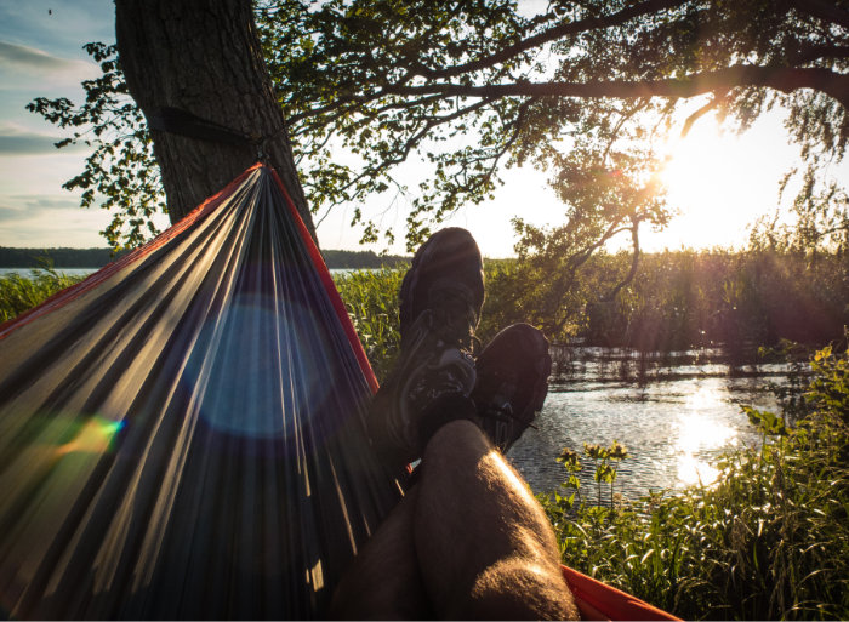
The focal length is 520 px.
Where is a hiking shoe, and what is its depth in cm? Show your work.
Pixel: (429, 344)
Endpoints: (393, 468), (463, 230)
Size in the image = √((463 − 393)² + (468 − 230)²) = 248 px
Actual size ≈ 27.0 cm
Depth = focal length × actual size ÷ size in the image = 520 × 27.0 ÷ 248 = 56.6 cm
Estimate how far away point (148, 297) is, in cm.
39.0
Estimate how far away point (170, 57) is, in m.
0.557
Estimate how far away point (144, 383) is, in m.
0.358
